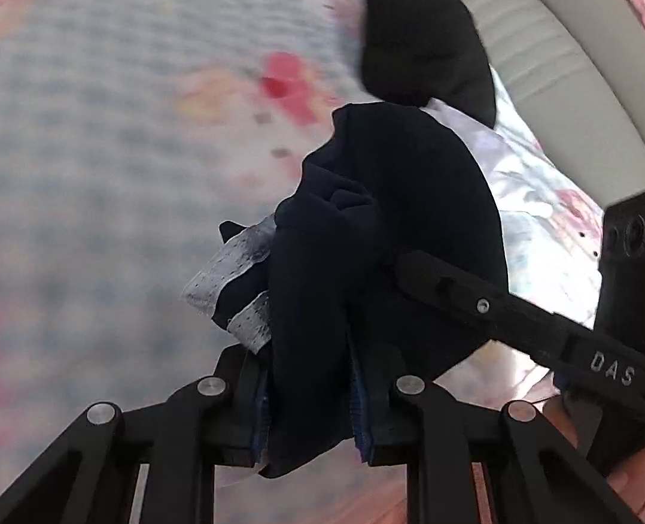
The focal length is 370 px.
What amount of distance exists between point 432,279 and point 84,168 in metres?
0.203

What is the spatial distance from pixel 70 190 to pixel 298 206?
15.5 centimetres

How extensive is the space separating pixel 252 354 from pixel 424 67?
44.9 cm

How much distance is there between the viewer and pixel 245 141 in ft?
0.944

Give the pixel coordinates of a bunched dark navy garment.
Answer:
(376, 230)

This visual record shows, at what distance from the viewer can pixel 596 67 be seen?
22.93 inches

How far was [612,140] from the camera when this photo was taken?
57.6 cm

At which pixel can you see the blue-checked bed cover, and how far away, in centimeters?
[35, 110], 17.1 centimeters

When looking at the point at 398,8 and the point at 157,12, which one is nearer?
the point at 157,12

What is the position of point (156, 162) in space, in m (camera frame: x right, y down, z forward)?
(-0.113, -0.065, 0.225)

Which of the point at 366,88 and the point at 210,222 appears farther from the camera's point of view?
the point at 366,88

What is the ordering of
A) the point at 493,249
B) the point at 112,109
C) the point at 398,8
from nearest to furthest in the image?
1. the point at 493,249
2. the point at 112,109
3. the point at 398,8

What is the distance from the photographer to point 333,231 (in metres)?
0.109

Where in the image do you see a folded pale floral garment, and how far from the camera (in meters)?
(538, 206), 0.439 meters

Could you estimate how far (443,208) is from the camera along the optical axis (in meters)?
0.124

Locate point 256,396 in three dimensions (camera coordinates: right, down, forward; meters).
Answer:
(-0.016, 0.033, 0.086)

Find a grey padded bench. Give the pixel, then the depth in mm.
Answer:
(555, 20), 611 mm

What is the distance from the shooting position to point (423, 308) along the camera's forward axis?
0.119 meters

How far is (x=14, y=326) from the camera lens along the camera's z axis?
0.133 m

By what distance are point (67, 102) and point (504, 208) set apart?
1.467 feet

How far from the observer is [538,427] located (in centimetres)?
6.7
